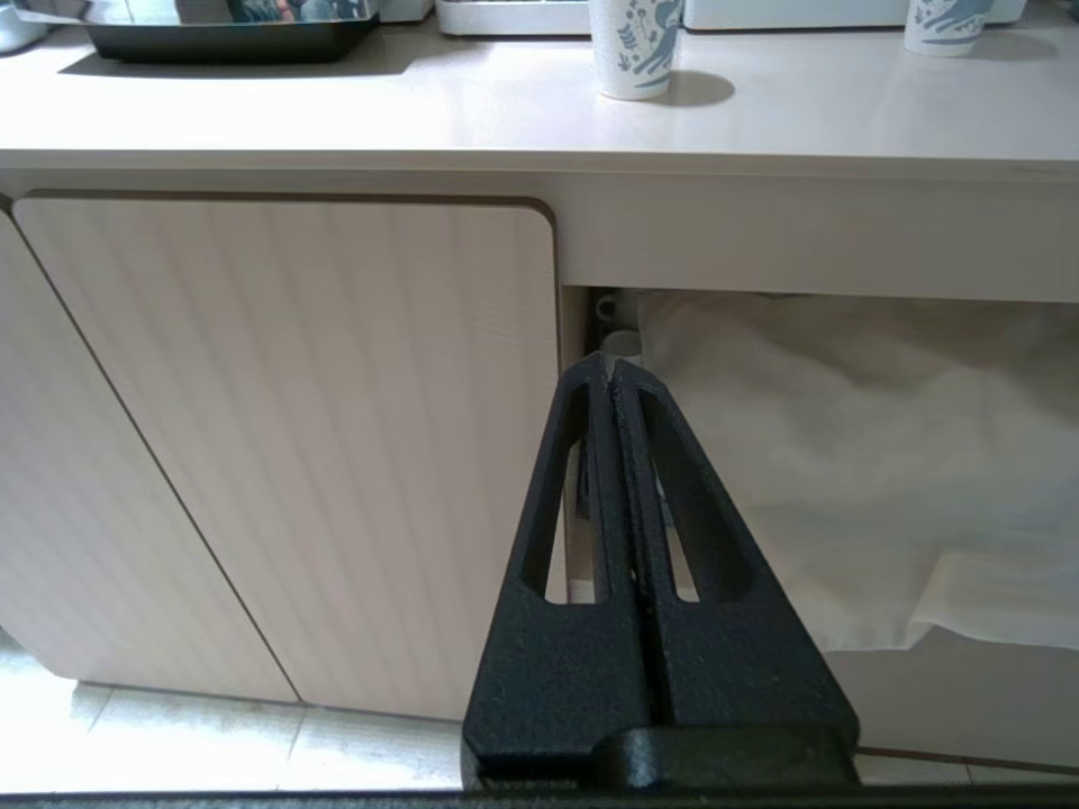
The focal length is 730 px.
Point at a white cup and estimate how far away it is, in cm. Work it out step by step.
Location: (642, 35)
Edge pixels: (594, 50), (673, 50)
Size in the image = 673 - 594 = 79 px
Physical size ≈ 5.5 cm
Distance = focal length * physical size / size in the image = 730 * 5.5 / 79 = 50.8 cm
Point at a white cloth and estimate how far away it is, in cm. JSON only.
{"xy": [987, 458], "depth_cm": 73.3}
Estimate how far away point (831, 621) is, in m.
0.785
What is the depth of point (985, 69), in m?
0.548
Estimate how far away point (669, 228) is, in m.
0.501
